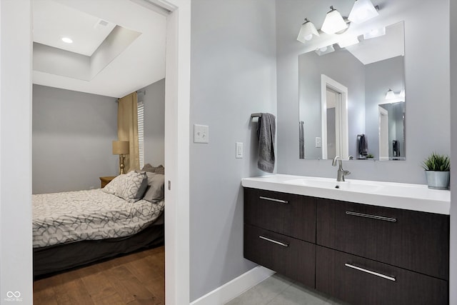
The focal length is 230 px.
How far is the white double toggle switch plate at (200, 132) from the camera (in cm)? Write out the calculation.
Endpoints: (201, 124), (201, 143)
True size ≈ 12.6 cm
Size in pixels = 143 - 124 = 19 px
Depth = focal length * true size / size in pixels = 230 * 12.6 / 19 = 152.5 cm
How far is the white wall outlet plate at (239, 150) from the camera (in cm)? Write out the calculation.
Endpoints: (239, 142), (239, 158)
True size ≈ 13.1 cm
Size in pixels = 158 - 142 = 16 px
Depth = focal length * true size / size in pixels = 230 * 13.1 / 16 = 188.3 cm
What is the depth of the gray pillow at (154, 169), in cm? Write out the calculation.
Endpoints: (141, 168), (164, 172)
True size ≈ 36.3 cm
Size in pixels = sqrt((164 - 141)^2 + (172 - 168)^2) = 23 px
Depth = focal length * true size / size in pixels = 230 * 36.3 / 23 = 363.0 cm
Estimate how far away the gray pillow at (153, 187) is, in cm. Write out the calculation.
Endpoints: (153, 172), (153, 202)
True size ≈ 37.1 cm
Size in pixels = 202 - 172 = 30 px
Depth = focal length * true size / size in pixels = 230 * 37.1 / 30 = 284.4 cm
